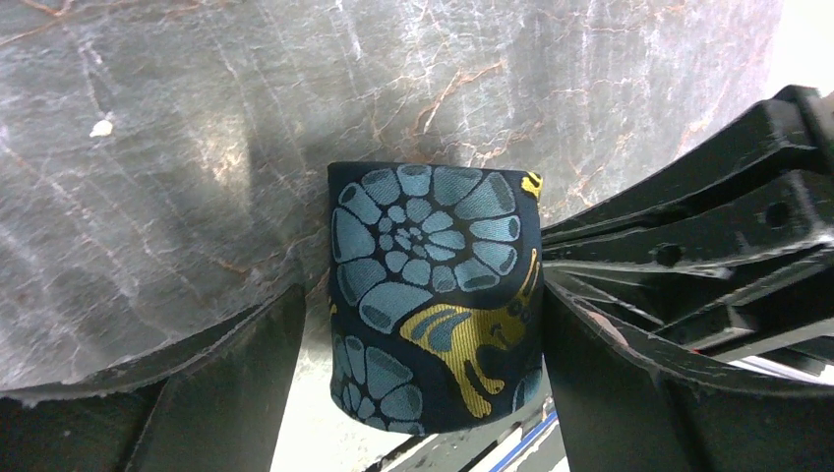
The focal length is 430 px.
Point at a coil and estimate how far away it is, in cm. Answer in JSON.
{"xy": [433, 294], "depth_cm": 11.3}
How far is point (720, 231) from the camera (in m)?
0.134
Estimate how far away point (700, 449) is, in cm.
6.1
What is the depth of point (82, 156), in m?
0.104
